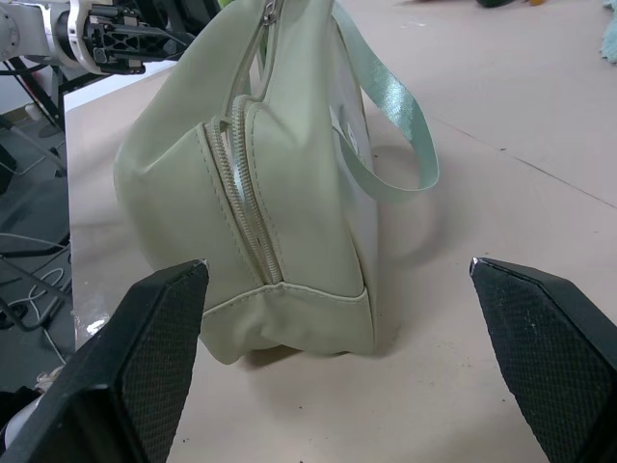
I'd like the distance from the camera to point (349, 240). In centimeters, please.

15

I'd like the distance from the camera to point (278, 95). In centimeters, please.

15

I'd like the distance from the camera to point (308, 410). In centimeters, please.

20

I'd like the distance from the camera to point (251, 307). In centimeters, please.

18

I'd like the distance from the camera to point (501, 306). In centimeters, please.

9

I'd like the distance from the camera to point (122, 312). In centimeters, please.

7

